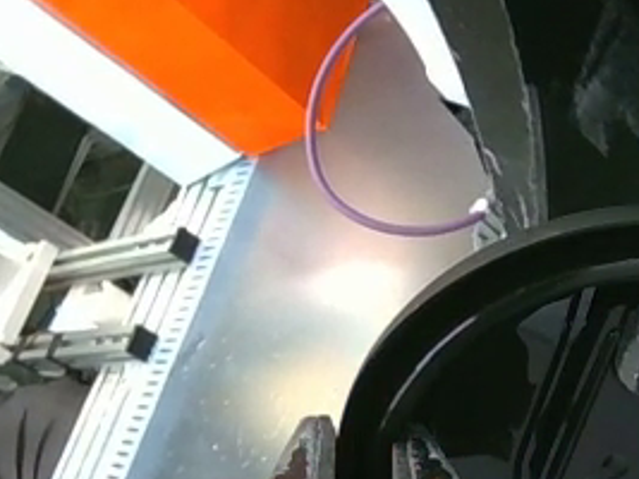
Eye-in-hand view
* **distant one of point (144, 132), point (168, 422):** point (144, 132)
* **closest between point (609, 374) and point (274, 142):** point (609, 374)
* **distance from camera to point (207, 358):** 81.1 cm
* **sensor-to-point (274, 41) distance:** 83.7 cm
